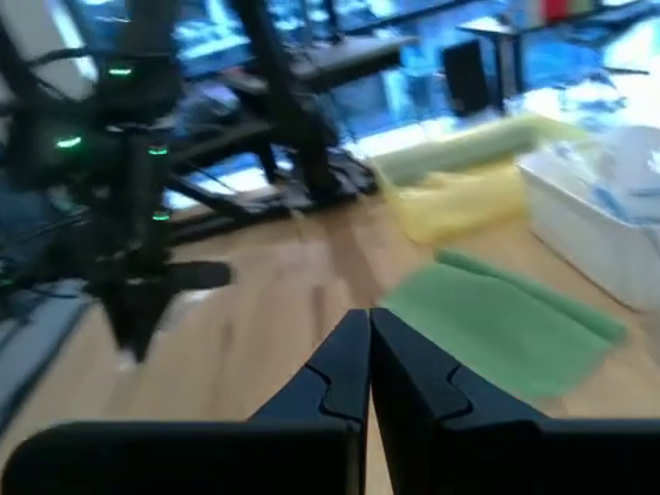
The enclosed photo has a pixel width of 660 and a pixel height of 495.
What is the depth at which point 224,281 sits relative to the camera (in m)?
0.414

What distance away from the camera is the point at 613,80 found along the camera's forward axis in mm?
3276

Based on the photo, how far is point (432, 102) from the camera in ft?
11.495

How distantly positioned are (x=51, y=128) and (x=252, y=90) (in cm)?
84.6

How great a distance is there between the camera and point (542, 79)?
134.95 inches

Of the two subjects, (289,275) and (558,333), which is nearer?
(558,333)

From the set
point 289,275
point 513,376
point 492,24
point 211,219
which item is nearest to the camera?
point 513,376

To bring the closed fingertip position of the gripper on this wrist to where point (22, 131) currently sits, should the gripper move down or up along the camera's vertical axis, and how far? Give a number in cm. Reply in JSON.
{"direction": "up", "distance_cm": 10.2}

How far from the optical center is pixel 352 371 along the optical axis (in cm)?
7.1

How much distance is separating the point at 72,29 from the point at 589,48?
370.8cm

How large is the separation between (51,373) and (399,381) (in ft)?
1.812

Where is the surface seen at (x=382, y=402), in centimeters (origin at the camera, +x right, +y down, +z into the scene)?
(1.0, 3.0, 8.6)

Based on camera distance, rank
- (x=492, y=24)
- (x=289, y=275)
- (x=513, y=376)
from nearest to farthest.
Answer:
(x=513, y=376) < (x=289, y=275) < (x=492, y=24)

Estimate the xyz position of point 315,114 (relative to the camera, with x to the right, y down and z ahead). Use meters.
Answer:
(-0.021, -0.193, 0.647)

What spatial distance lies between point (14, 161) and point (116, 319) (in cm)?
14.8

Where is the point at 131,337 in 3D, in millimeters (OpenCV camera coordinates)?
(-176, 80, 394)

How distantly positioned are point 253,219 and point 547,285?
17.72 inches

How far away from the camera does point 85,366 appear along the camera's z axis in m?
0.499

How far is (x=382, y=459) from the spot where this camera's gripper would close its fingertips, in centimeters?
23.9

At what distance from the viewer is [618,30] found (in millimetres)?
3195

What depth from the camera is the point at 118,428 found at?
3.4 centimetres

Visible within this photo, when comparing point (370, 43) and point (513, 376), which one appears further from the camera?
point (370, 43)

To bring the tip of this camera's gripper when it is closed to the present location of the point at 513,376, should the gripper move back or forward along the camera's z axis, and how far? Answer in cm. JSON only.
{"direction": "forward", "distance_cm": 23.0}

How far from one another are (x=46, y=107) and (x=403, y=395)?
35.9cm

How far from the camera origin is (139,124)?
388mm

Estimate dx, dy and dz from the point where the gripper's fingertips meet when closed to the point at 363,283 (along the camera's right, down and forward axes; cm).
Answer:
(2.7, 2.2, 39.1)

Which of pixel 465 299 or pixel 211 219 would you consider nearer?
pixel 465 299
